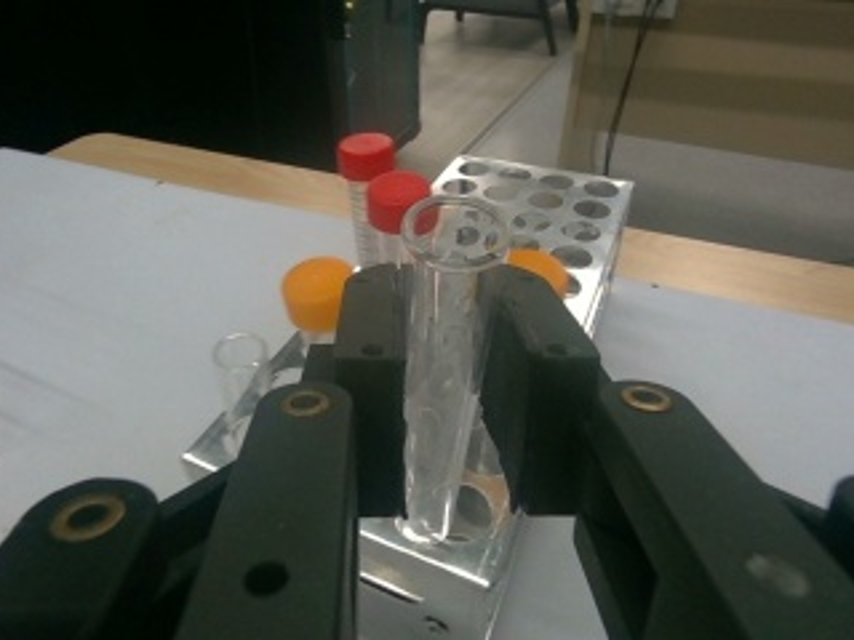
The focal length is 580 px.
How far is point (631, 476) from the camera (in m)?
0.064
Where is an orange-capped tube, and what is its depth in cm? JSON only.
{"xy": [316, 276], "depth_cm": 15.7}
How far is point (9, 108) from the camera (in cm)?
100.4
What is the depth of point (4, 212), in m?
0.457
